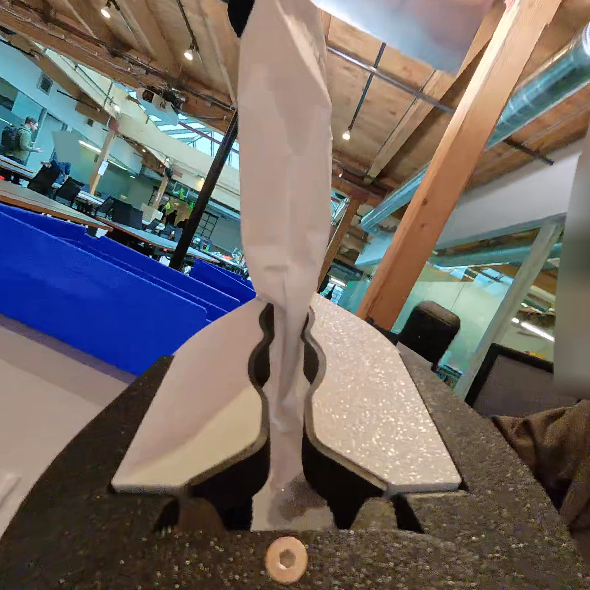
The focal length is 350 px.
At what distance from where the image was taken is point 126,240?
424.0cm

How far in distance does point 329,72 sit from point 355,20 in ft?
8.710

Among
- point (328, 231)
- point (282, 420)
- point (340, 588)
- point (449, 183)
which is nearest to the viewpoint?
point (340, 588)

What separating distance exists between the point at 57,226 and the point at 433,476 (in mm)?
588

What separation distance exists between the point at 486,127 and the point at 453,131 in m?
0.145

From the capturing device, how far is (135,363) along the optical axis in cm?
37.2

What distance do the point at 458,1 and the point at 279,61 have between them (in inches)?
100.65

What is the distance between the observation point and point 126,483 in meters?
0.061

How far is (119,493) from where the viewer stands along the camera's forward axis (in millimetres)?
59

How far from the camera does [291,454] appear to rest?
133 millimetres

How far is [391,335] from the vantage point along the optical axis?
393 mm

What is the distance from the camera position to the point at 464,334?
3939 mm

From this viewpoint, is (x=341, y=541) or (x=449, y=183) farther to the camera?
(x=449, y=183)

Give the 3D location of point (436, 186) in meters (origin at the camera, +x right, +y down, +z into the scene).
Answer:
(0.711, -0.530, 1.805)

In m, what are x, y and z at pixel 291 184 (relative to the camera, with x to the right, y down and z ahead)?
(-0.001, -0.030, 0.098)

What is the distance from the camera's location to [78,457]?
65 millimetres

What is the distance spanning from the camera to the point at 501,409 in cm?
87.3

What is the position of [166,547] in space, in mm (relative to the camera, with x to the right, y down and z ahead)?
(-19, 37, 48)

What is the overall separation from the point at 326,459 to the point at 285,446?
72mm

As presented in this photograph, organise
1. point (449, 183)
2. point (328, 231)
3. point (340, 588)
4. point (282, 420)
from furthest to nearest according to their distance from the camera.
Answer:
1. point (449, 183)
2. point (282, 420)
3. point (328, 231)
4. point (340, 588)

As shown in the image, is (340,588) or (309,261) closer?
(340,588)

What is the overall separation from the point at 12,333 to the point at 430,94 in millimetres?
4095
